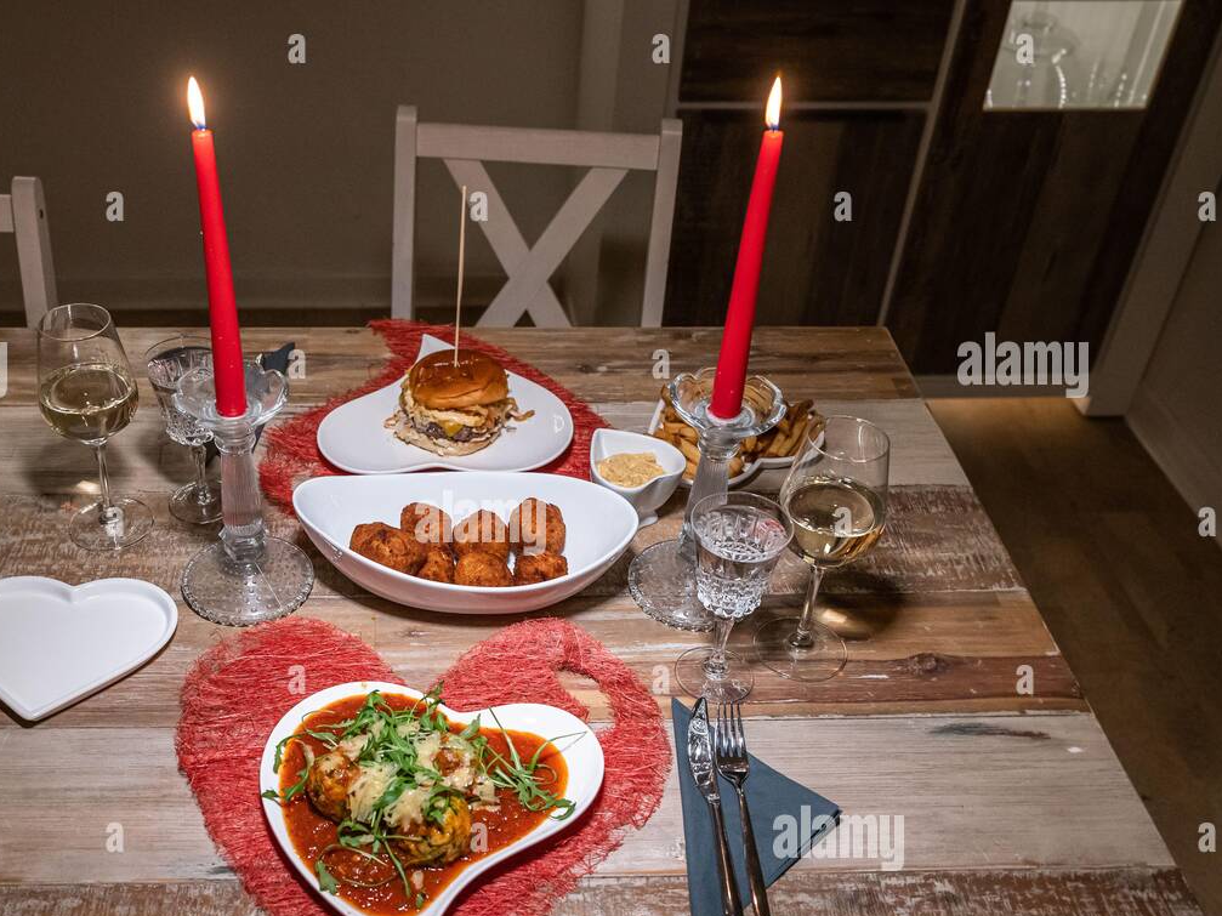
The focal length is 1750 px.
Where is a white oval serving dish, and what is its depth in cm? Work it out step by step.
Position in the image: (459, 500)
Edge pixels: (301, 523), (632, 539)
Apparent size = √((632 − 301)² + (539 − 523)²) = 331 px
True size ≈ 28.0 cm
Depth = focal length × true size / apparent size = 1750 × 28.0 / 331 = 148.0 cm
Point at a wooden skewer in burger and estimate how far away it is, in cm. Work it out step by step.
Position in the image: (454, 388)
Edge pixels: (450, 451), (466, 187)
Apparent size = √((466 − 450)² + (451 − 187)²) = 264 px
True size ≈ 24.3 cm
Depth = focal length × true size / apparent size = 1750 × 24.3 / 264 = 161.1 cm
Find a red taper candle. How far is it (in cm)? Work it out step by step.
Position in the image: (749, 267)
Edge pixels: (723, 415), (780, 78)
Apparent size = √((780 − 723)² + (415 − 78)²) = 342 px
True size ≈ 26.1 cm
Depth = focal length × true size / apparent size = 1750 × 26.1 / 342 = 133.6 cm
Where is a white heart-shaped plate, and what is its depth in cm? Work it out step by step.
Position in the image: (435, 911)
Edge pixels: (284, 851), (602, 756)
Apparent size = √((602 − 284)² + (851 − 756)²) = 332 px
True size ≈ 23.9 cm
Depth = focal length × true size / apparent size = 1750 × 23.9 / 332 = 126.0 cm
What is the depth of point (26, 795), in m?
1.270
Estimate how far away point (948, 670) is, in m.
1.396
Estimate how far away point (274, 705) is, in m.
1.333
